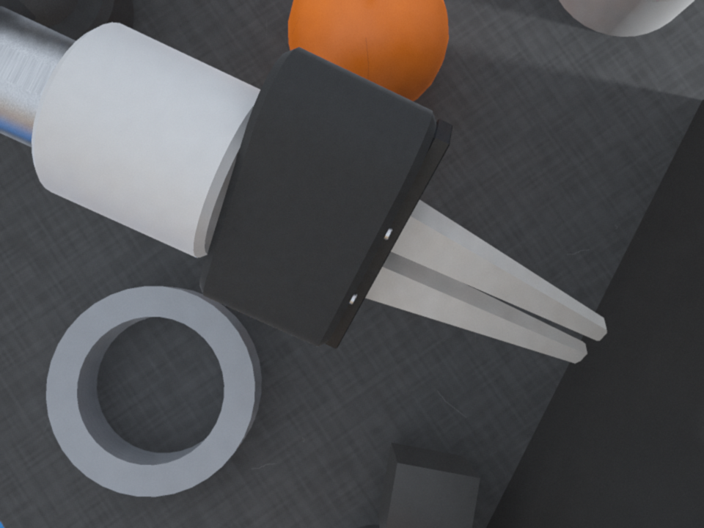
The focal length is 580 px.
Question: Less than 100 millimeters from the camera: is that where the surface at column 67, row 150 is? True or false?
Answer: False.

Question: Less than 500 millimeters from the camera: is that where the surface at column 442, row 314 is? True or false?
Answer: True.

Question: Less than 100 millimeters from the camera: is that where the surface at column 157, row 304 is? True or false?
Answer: False.

